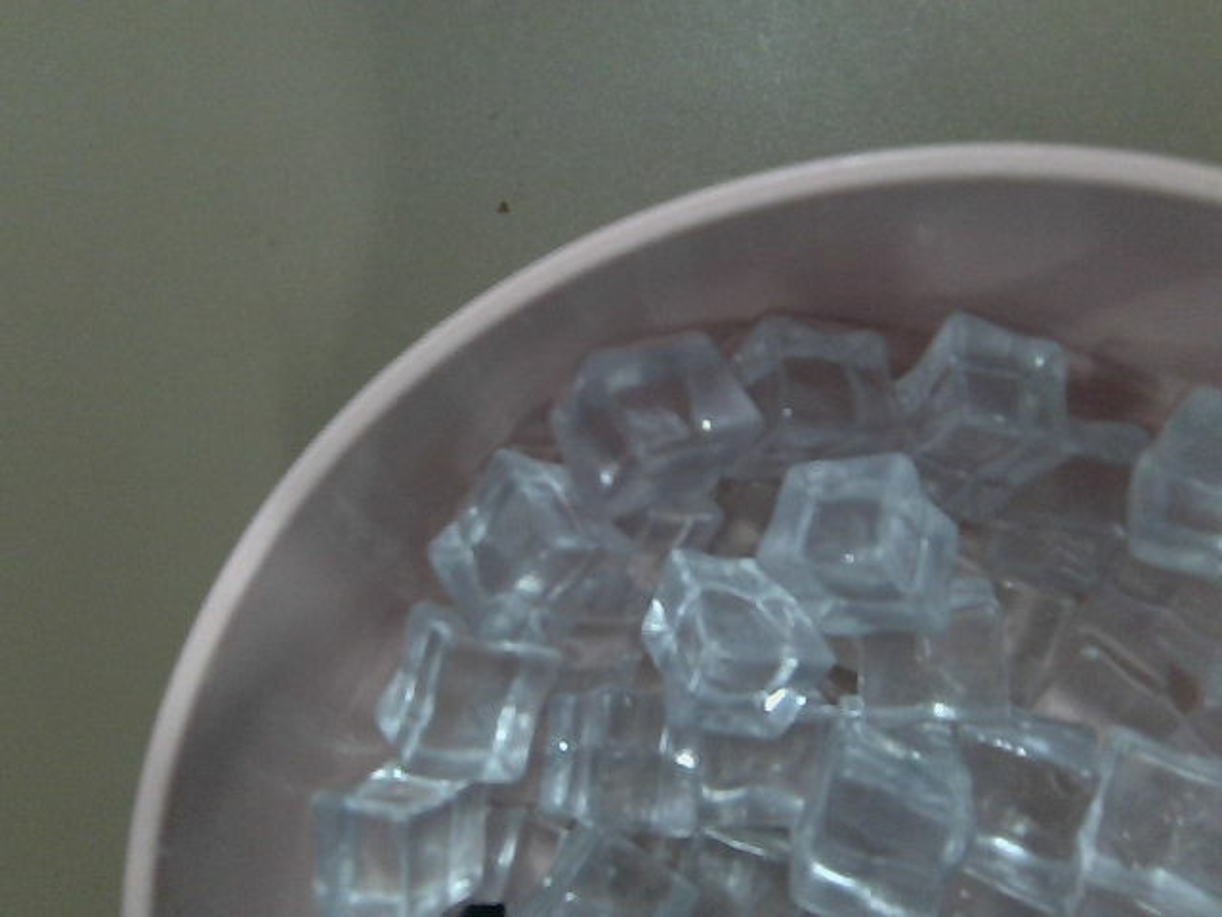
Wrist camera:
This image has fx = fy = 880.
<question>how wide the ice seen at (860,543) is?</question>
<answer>3.3 centimetres.</answer>
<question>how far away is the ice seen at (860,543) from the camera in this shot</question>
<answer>13.9 centimetres.</answer>
